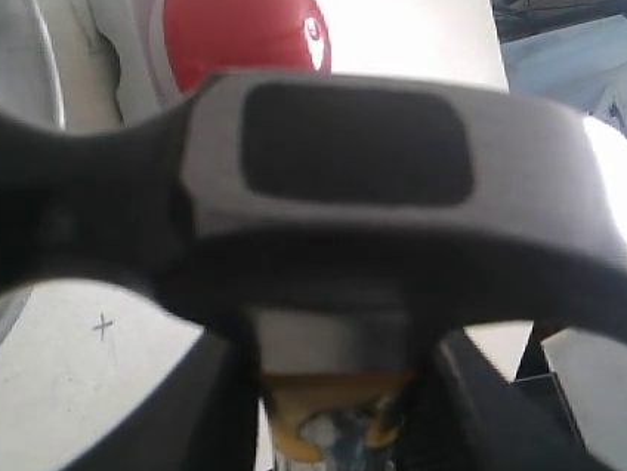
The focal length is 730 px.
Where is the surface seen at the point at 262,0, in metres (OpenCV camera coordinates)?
(-0.020, -0.092, 0.279)

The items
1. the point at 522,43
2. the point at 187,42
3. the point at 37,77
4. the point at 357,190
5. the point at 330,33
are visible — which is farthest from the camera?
the point at 522,43

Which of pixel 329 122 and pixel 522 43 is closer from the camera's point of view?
pixel 329 122

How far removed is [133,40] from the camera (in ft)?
0.915

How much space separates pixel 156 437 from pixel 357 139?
4.0 cm

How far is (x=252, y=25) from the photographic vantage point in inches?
10.85

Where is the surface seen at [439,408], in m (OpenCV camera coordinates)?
(0.016, 0.022, 0.094)

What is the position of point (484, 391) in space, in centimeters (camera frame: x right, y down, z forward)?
(2.1, 1.9, 9.1)

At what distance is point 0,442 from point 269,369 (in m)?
0.187

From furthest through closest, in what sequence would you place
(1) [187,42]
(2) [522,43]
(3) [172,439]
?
(2) [522,43]
(1) [187,42]
(3) [172,439]

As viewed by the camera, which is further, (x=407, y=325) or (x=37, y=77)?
(x=37, y=77)

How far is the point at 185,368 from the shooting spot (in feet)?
0.316

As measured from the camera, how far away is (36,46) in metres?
0.246

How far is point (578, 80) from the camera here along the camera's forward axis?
198.7 centimetres

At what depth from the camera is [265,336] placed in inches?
2.90

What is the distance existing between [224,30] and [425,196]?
229mm

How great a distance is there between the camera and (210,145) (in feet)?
0.199

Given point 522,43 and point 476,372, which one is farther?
point 522,43

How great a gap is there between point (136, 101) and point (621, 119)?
1.941 metres

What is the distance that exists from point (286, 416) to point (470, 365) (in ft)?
0.082

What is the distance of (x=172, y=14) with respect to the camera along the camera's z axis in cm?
26.9

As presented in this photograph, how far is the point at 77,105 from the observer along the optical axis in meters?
0.279

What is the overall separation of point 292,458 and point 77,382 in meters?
0.184
